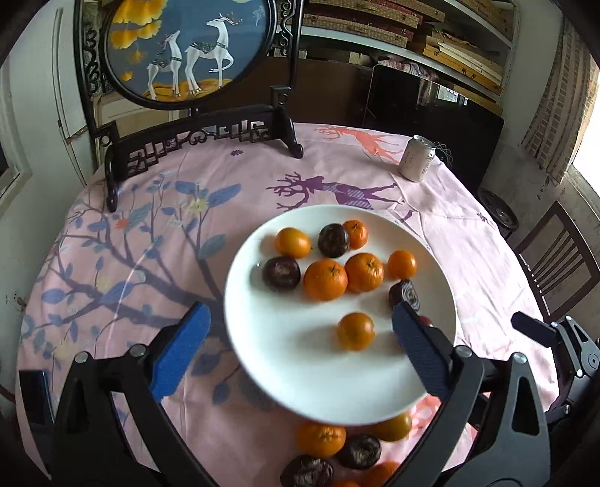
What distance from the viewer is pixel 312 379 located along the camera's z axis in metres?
0.183

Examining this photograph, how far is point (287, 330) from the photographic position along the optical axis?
215 mm

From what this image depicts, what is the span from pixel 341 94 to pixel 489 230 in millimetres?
915

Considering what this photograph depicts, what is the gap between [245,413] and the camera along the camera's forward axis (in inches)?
6.25

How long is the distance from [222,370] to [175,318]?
0.076m

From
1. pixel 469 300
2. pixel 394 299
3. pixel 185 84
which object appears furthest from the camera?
pixel 185 84

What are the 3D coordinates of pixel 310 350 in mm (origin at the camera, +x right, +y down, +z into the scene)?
(10, 110, 204)

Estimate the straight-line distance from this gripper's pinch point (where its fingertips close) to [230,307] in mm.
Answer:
94

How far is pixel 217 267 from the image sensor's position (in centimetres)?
25.8

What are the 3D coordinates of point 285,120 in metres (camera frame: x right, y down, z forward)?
(-0.029, -0.237, 0.421)

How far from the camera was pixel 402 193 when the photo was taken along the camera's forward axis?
404 millimetres

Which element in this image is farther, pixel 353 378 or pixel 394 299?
pixel 394 299

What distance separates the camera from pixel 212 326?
0.695ft

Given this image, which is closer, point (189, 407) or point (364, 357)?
point (189, 407)

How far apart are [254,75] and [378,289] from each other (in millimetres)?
1058

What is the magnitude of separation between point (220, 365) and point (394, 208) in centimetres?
34.0

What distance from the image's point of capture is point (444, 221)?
359 millimetres

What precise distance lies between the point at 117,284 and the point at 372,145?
599 millimetres

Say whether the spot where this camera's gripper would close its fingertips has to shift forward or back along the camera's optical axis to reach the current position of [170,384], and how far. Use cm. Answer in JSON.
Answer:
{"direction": "back", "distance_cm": 6.7}

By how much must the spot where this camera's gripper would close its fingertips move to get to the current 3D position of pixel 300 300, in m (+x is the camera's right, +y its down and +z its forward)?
(0.000, 0.032, 0.109)

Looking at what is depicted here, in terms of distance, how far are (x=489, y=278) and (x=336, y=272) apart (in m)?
0.291

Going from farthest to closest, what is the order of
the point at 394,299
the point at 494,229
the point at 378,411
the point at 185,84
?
the point at 494,229 → the point at 185,84 → the point at 394,299 → the point at 378,411

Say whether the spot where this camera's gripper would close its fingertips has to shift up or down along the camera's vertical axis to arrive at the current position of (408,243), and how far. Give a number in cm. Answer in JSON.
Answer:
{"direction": "up", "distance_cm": 2.7}

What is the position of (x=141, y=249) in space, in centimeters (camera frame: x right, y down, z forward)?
(-21.6, 1.6, 26.1)

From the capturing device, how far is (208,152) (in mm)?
427

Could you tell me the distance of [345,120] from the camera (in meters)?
1.045
